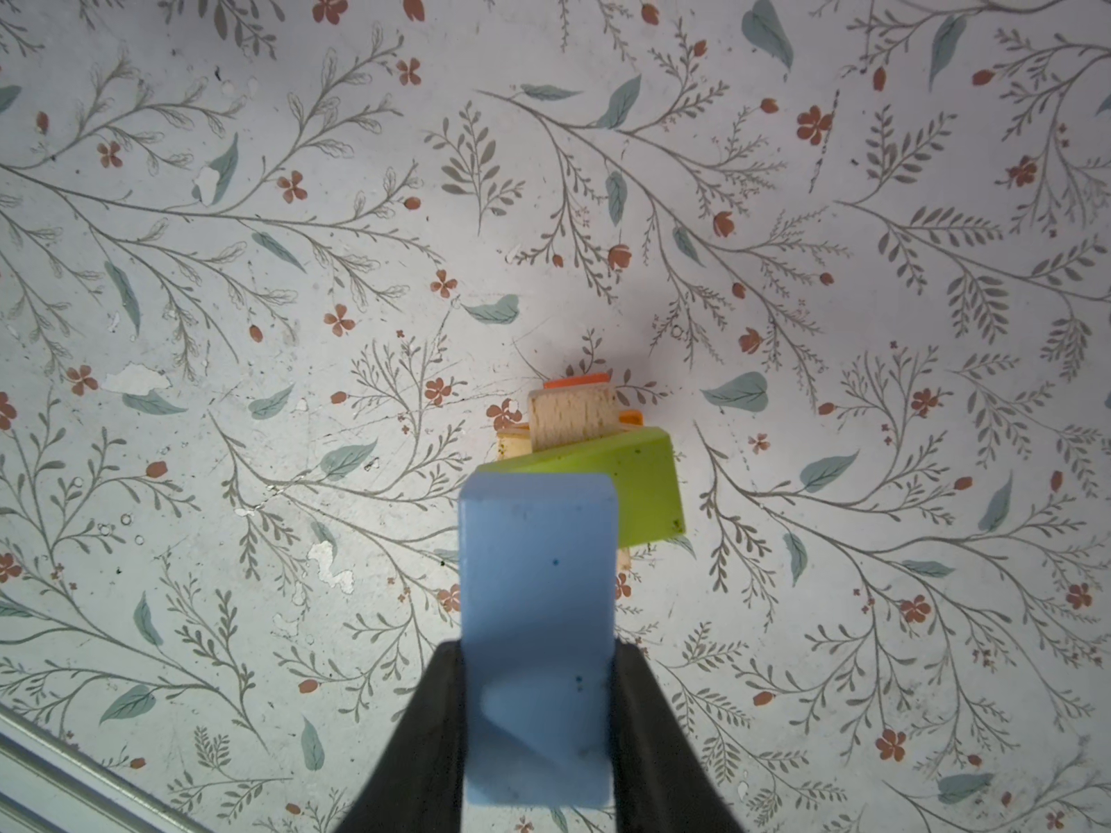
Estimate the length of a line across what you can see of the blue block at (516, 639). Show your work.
Real size ≈ 2.8 cm
Opposite edges: (462, 639), (614, 640)
Apparent size = √((614 - 462)² + (640 - 639)²) = 152 px
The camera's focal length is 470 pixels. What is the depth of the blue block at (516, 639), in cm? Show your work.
Depth = focal length · real size / apparent size = 470 · 2.8 / 152 = 8.7 cm
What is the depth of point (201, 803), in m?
0.260
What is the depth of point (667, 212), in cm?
23.0
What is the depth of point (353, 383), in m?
0.236
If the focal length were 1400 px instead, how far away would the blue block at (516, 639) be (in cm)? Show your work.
Depth = focal length · real size / apparent size = 1400 · 2.8 / 152 = 25.8 cm
